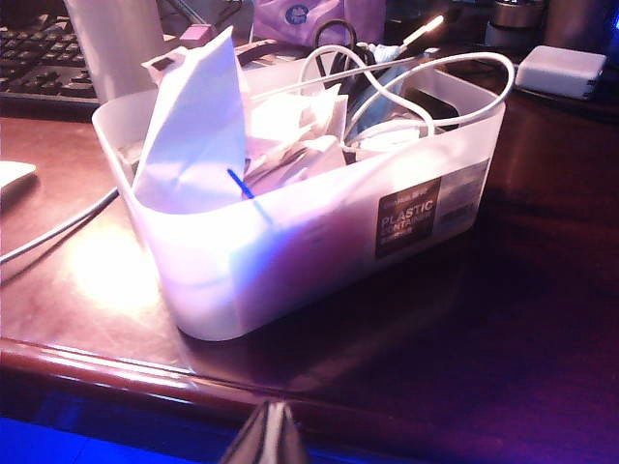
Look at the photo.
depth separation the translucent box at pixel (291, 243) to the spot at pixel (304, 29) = 293 mm
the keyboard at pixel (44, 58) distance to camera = 501 mm
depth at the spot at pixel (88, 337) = 241 mm
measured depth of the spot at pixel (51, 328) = 246 mm
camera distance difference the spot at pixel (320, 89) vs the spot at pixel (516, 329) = 85 mm
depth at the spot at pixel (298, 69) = 328 mm
